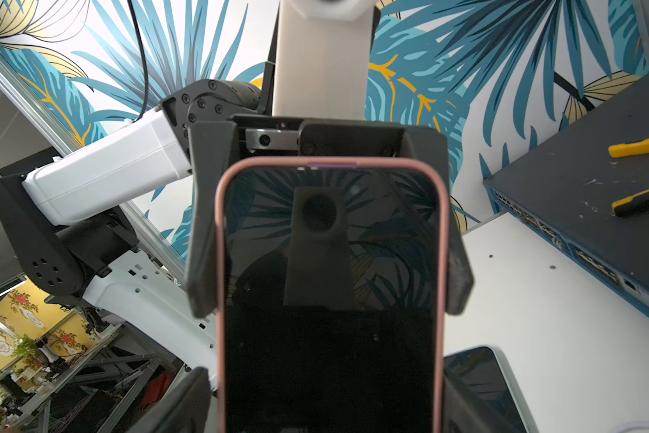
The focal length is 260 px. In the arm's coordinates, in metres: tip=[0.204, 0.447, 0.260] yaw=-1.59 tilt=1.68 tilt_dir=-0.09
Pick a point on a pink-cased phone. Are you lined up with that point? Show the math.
Pink-cased phone: at (277, 161)
Where the gripper would land if lowered vertically: (321, 380)
Error right in the image ≈ 0.028 m, after correcting for the viewing angle (in raw pixels, the point is left of the landing spot)
Error up in the image ≈ 0.010 m
Image right, in the arm's axes = (cos(yaw), sin(yaw)) = (cos(-1.59), sin(-1.59)) = (-0.019, -1.000)
Image up, in the arm's axes = (-sin(yaw), cos(yaw)) = (1.000, -0.019)
Move = error right × image right + error up × image up = 0.028 × (-0.019, -1.000) + 0.010 × (1.000, -0.019) = (0.009, -0.028) m
Target = tip + move = (0.204, 0.447) + (0.009, -0.028) = (0.213, 0.419) m
Distance to move = √(0.009² + (-0.028)²) = 0.029 m
Lined up (within 0.02 m)? 0.029 ≥ 0.02, so no
